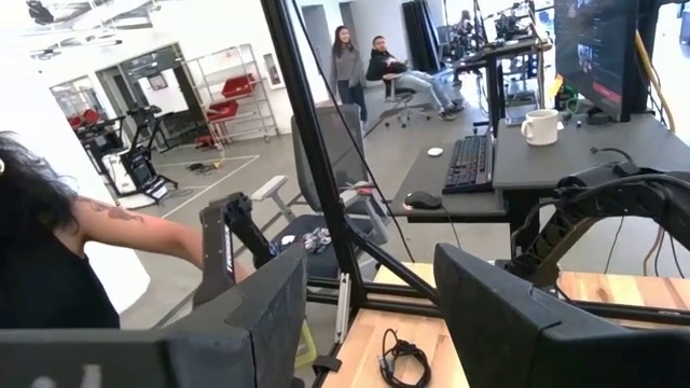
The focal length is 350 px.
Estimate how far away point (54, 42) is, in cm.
449.4
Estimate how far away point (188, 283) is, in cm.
268.9
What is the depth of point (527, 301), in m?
0.069
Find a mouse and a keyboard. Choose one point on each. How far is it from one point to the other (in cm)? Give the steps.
Mouse: pixel (423, 201), depth ≈ 109.4 cm
Keyboard: pixel (470, 166), depth ≈ 120.0 cm
Difference in the image plane ≈ 22.3 cm
Depth difference = 120.0 - 109.4 = 10.6 cm
Straight-line distance = sqrt(difference in the image plane^2 + depth difference^2) = sqrt(22.3^2 + 10.6^2) = 24.7 cm
